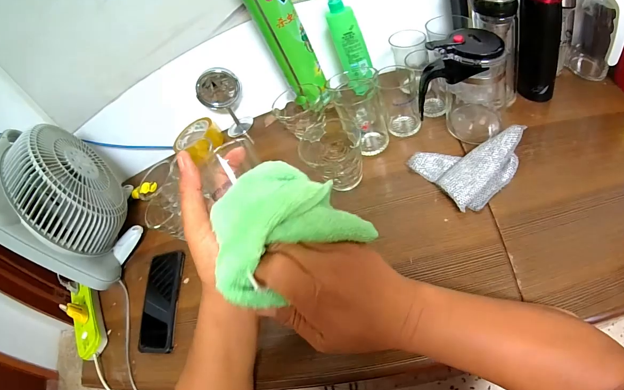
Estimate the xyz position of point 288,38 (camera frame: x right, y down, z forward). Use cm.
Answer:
(-4.0, -24.2, 46.3)

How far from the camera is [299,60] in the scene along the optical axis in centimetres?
49.7

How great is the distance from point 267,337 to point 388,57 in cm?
50.2

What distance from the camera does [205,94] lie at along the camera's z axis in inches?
28.82

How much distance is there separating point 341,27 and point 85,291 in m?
0.654

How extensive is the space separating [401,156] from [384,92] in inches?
4.48

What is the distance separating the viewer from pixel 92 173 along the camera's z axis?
49.5 cm

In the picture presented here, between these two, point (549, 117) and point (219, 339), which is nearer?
point (219, 339)

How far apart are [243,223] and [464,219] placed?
0.264 meters

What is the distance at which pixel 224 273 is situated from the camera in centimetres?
21.7

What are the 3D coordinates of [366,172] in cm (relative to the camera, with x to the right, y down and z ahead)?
(7.9, -3.4, 48.0)

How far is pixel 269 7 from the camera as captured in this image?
416mm

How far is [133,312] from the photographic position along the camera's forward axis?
1.525ft

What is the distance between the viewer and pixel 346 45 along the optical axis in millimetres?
477

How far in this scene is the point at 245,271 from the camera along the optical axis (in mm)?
221

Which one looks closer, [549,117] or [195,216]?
[195,216]

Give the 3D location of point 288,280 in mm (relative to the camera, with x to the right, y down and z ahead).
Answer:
(-17, 60, 227)

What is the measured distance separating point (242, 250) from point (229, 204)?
0.146ft

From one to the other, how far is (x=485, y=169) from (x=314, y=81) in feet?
1.012

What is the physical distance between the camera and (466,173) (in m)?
0.372
